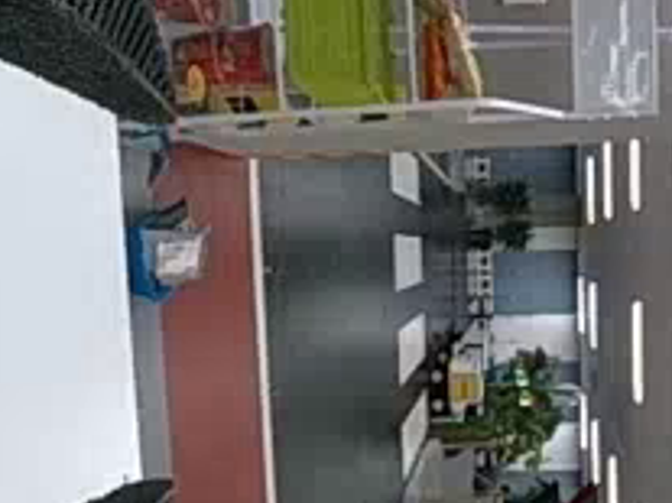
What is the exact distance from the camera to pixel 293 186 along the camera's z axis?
3856 mm

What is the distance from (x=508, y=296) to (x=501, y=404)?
5.005 ft

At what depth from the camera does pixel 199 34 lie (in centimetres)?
163.6

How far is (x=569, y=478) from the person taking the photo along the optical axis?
9035 mm

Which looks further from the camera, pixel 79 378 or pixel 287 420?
pixel 287 420

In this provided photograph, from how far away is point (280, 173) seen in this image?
12.030ft

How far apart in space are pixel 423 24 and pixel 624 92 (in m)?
0.505

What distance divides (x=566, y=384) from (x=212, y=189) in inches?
297.72

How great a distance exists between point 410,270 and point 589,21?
639.9 centimetres

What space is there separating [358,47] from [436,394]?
8.076m

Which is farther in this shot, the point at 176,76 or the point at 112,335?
the point at 176,76

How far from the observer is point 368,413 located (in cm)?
546.9

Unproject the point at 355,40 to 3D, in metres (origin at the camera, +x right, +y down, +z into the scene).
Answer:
(0.047, -0.429, 1.480)

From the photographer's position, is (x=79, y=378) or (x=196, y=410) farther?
(x=196, y=410)

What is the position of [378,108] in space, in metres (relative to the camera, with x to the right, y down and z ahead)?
(0.092, -0.287, 1.450)

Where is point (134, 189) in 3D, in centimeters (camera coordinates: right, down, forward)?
(-58.0, -17.7, 223.1)

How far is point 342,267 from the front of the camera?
4839 mm

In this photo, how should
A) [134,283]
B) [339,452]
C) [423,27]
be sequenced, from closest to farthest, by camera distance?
[423,27] < [134,283] < [339,452]

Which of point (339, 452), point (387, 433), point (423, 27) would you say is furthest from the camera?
point (387, 433)

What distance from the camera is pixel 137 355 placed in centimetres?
220.1

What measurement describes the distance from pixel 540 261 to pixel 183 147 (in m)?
7.528

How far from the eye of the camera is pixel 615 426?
8439mm

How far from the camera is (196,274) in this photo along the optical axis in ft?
7.478
